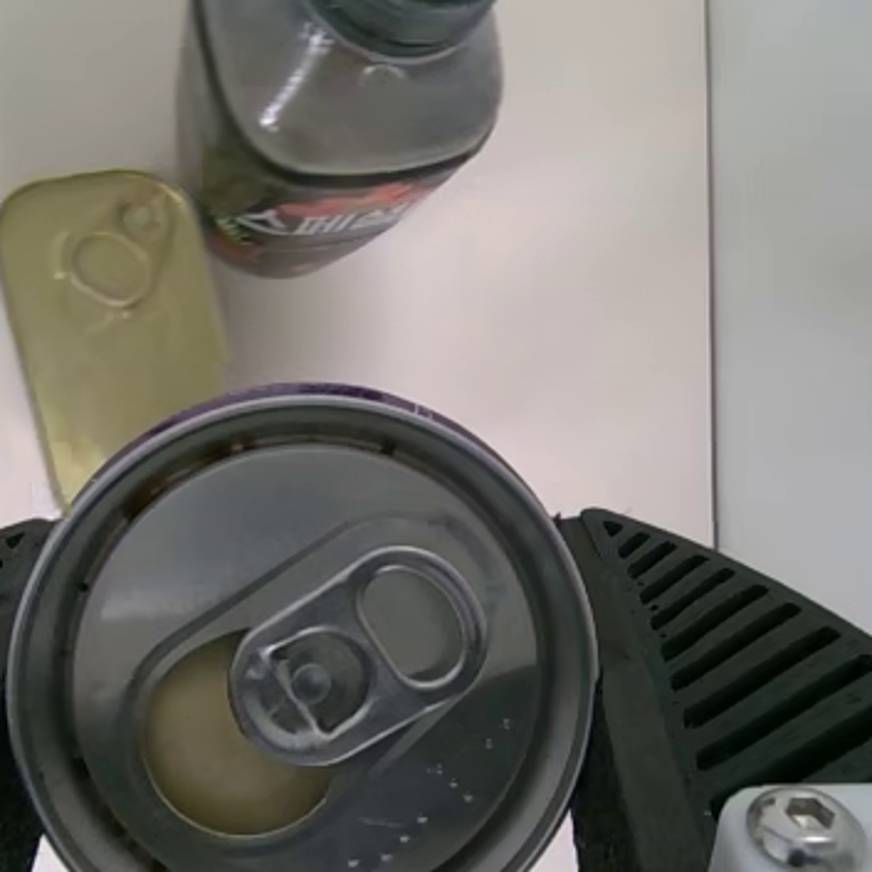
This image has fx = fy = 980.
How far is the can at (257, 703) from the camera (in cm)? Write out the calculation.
Real size ≈ 5.5 cm
Edge pixels: (39, 813), (565, 550)
Size in the image = sqrt((565 - 39)^2 + (813 - 550)^2) = 588 px
Distance = focal length * real size / size in the image = 980 * 5.5 / 588 = 9.2 cm
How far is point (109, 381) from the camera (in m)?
0.263
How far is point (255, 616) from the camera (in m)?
0.091
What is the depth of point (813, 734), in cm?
7.8
